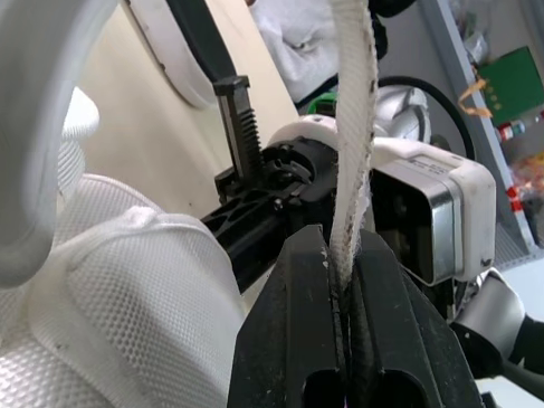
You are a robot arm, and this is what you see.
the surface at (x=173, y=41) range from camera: 30.1 cm
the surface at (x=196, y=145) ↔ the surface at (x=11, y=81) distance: 24.9 cm
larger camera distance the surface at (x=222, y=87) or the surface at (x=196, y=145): The surface at (x=196, y=145)
